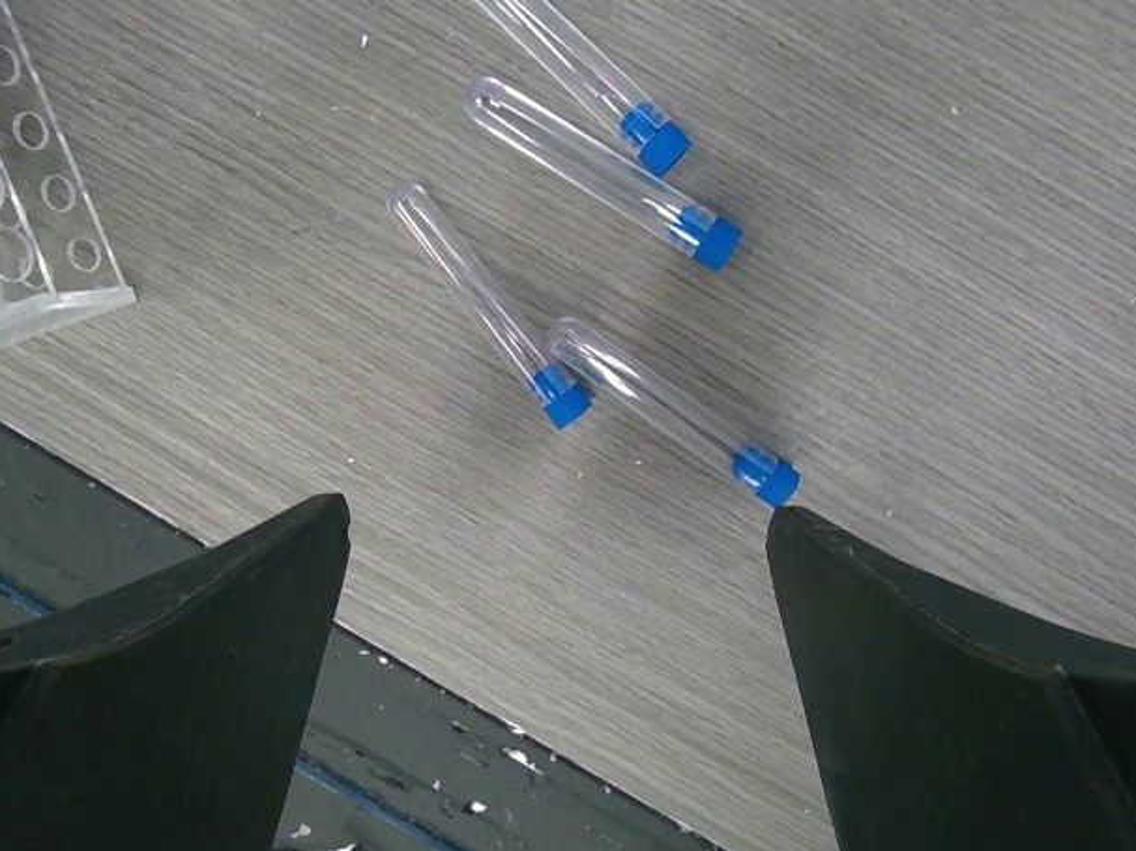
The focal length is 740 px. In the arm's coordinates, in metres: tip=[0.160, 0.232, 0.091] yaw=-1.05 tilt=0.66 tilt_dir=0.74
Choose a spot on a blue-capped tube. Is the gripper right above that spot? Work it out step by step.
Blue-capped tube: at (562, 397)
Spot straight below the gripper: (601, 435)
Gap right in the picture: about -0.010 m
Gap up in the picture: about 0.014 m
Picture right, in the arm's axes = (cos(yaw), sin(yaw)) = (cos(-1.05), sin(-1.05)) = (0.498, -0.867)
Picture up, in the arm's axes = (-sin(yaw), cos(yaw)) = (0.867, 0.498)
Move = gap right * picture right + gap up * picture up = -0.010 * (0.498, -0.867) + 0.014 * (0.867, 0.498) = (0.007, 0.016) m
Target = tip + move = (0.160, 0.232) + (0.007, 0.016) = (0.167, 0.248) m
Length of the move = sqrt(0.007^2 + 0.016^2) = 0.017 m
Lined up (within 0.02 m)? 0.017 < 0.02, so yes
